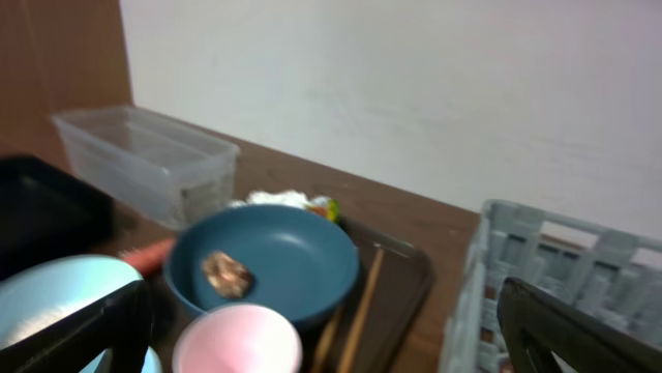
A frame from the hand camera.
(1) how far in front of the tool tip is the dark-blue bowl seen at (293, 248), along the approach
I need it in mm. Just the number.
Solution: 293
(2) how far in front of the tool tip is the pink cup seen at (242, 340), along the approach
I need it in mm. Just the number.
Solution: 92
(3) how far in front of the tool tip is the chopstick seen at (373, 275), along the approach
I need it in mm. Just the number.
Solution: 263
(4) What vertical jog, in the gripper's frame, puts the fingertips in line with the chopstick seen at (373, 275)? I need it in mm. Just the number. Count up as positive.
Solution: -205
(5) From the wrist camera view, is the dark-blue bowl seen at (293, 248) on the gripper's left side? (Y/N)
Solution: Y.
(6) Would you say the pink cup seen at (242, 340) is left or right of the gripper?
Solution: left
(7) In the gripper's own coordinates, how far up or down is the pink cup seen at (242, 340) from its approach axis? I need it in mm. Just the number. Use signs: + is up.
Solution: -121
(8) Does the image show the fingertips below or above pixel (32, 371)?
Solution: Above.
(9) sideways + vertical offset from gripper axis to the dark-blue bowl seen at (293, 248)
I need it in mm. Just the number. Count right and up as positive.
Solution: [-47, -186]
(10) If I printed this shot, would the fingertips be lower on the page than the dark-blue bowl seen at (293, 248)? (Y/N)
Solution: Y.
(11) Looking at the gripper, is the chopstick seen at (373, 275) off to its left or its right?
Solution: right
